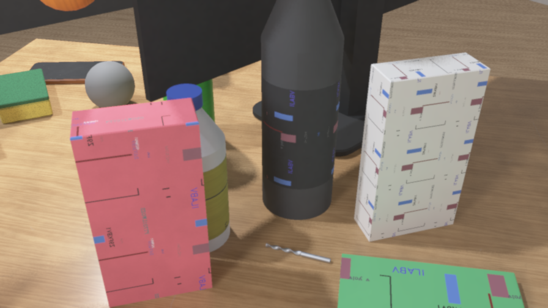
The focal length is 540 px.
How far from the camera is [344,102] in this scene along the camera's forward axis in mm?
729

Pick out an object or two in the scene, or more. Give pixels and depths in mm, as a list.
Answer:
- box [144, 197]: 417 mm
- ball [109, 84]: 723 mm

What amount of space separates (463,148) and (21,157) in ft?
1.668

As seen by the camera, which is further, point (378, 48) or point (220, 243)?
point (378, 48)

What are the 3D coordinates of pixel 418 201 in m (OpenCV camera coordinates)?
(0.141, 0.047, 0.530)

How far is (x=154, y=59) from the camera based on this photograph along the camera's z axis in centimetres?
50.7

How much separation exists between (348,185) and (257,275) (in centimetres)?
17.2

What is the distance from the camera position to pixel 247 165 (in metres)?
0.651

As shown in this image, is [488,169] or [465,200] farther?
[488,169]

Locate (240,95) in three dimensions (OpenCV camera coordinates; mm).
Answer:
(-49, -86, 805)

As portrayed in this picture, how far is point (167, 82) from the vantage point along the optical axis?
52.9cm

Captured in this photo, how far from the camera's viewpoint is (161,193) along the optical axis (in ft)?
1.375

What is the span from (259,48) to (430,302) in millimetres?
316

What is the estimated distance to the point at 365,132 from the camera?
0.508 m

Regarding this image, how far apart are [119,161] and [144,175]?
0.86 inches

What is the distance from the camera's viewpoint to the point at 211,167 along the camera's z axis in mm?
478

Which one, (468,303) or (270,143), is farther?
(270,143)

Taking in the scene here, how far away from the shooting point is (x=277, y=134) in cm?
51.9
